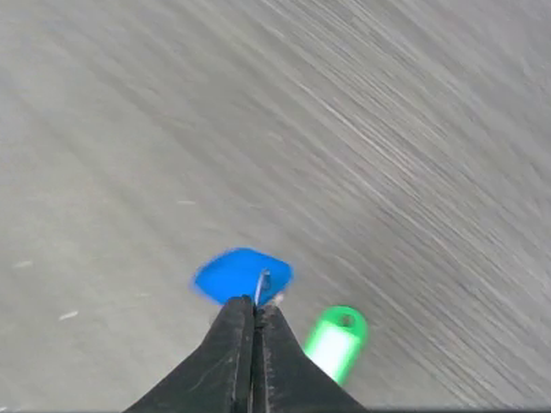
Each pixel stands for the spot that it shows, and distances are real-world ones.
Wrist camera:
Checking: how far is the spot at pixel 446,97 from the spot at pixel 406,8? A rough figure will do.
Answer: ~5 cm
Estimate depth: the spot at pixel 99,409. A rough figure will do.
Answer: ~26 cm
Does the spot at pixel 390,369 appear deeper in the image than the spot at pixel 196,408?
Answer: yes
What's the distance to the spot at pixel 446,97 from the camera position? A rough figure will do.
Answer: ~28 cm
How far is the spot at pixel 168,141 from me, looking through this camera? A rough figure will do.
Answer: ~28 cm
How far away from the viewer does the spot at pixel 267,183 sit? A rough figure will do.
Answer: ~28 cm
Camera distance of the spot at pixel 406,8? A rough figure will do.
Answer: ~29 cm
